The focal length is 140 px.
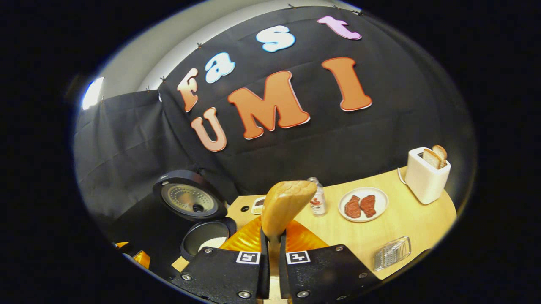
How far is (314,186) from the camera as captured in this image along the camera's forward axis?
0.087m

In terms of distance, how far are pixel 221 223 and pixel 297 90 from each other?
70.2 cm

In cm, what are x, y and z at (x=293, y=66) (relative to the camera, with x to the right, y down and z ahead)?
(10.8, -47.9, 50.6)

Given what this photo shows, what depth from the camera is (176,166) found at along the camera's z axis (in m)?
0.897

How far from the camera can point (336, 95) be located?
0.508 m

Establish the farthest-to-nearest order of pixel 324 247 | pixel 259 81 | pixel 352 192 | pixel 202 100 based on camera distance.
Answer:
pixel 202 100 → pixel 259 81 → pixel 352 192 → pixel 324 247

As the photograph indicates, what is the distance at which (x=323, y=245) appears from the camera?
76 mm

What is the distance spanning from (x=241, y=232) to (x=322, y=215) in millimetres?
480

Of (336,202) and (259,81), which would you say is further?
(259,81)

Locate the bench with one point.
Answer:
[405,223]

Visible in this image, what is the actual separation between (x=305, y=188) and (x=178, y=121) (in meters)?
1.226

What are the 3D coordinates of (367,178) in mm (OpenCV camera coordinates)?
(495, 140, 554)

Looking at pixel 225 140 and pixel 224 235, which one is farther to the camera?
pixel 225 140

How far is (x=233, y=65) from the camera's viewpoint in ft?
1.918

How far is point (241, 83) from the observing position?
0.621 m

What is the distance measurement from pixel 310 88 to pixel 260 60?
318 mm

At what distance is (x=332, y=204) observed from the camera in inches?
19.98

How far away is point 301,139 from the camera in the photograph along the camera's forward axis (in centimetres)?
65.0
